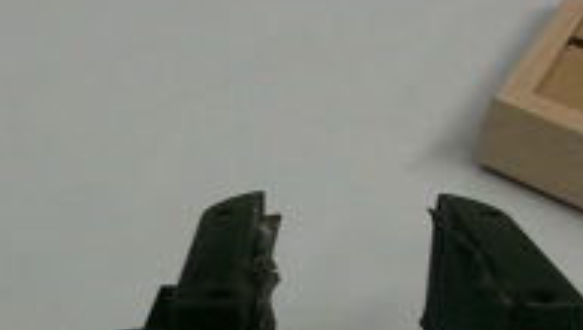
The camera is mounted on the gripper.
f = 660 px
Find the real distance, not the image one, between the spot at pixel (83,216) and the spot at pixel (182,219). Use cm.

~3.0cm.

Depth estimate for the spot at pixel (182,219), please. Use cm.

~19.4cm.

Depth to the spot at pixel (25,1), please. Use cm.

~27.6cm.

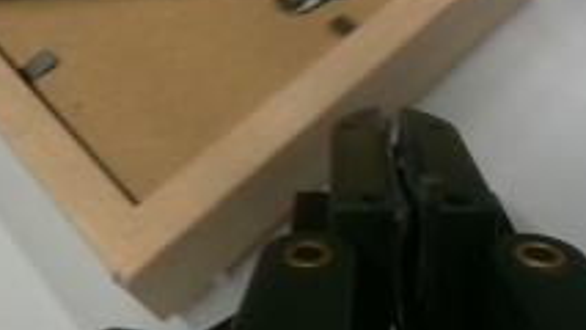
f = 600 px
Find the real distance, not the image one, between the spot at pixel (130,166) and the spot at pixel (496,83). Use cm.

~8.4cm.

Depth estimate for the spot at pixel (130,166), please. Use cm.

~10.6cm.

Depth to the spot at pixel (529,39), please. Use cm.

~14.3cm.

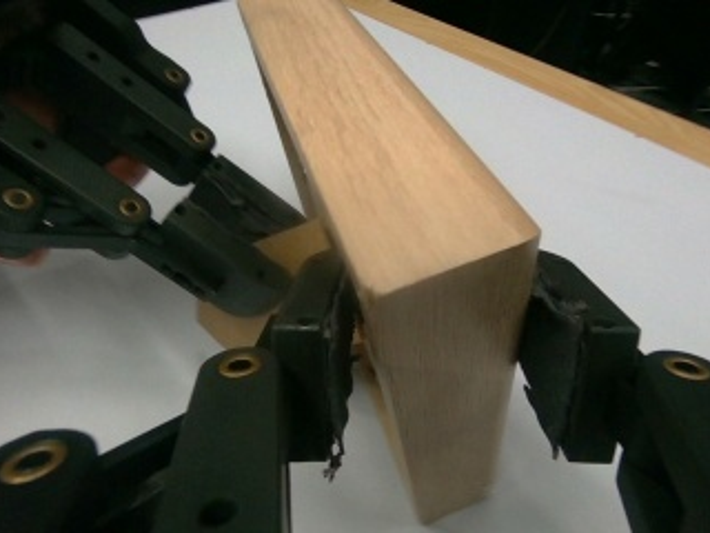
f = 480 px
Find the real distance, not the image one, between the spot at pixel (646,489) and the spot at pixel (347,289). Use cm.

~5.3cm.

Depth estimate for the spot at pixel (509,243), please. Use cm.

~6.7cm.

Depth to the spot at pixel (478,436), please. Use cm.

~10.4cm.

